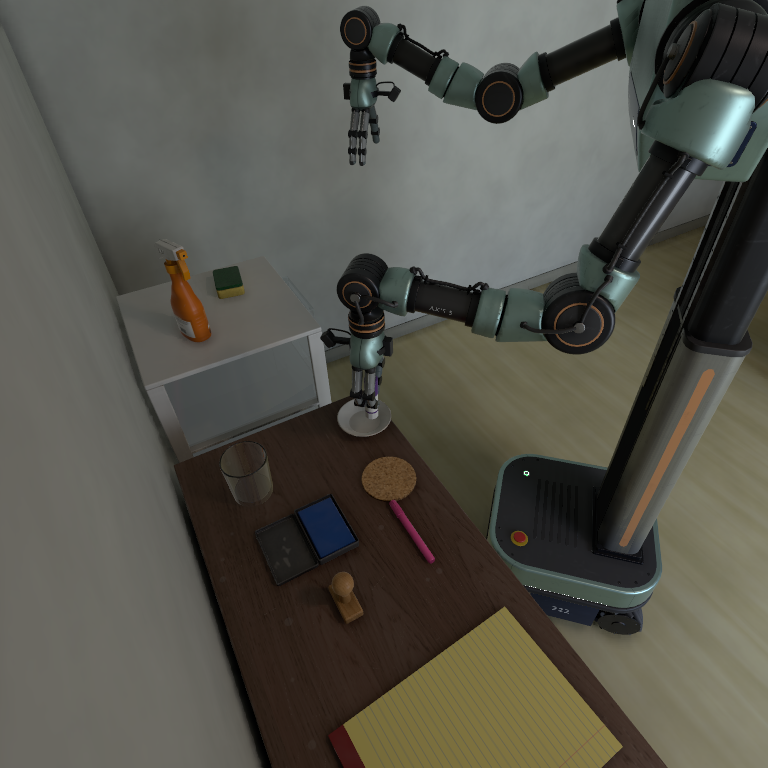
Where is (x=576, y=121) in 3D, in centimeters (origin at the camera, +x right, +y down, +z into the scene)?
(86.6, -118.0, 237.0)

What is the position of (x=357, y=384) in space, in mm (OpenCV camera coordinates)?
(-45, 1, 899)

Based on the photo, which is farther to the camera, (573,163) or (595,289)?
(573,163)

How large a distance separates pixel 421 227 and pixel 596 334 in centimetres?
169.2

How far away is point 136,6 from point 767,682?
2476 millimetres

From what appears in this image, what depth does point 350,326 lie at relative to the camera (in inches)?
33.51

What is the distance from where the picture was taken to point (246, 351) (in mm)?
1133

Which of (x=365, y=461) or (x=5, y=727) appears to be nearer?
(x=5, y=727)

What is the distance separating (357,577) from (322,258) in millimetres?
1556

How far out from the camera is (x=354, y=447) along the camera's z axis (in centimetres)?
102.8

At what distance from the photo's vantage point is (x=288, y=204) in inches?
76.11

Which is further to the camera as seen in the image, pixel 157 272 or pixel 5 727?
pixel 157 272

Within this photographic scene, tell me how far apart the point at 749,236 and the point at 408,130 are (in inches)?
57.27

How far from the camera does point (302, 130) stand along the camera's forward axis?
1.80 metres

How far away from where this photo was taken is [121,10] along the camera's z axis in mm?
1393

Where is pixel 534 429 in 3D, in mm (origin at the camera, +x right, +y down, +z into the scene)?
(606, 183, 2123)

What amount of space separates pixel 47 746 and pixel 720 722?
67.33 inches

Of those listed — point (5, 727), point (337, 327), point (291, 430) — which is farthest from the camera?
point (337, 327)

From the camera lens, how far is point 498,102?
41.56 inches

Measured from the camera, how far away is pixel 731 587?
161.5cm

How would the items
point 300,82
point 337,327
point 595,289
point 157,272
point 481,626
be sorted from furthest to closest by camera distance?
point 337,327 > point 157,272 > point 300,82 > point 481,626 > point 595,289

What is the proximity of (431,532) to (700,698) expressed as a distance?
1085 mm

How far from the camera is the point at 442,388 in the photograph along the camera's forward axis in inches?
91.32
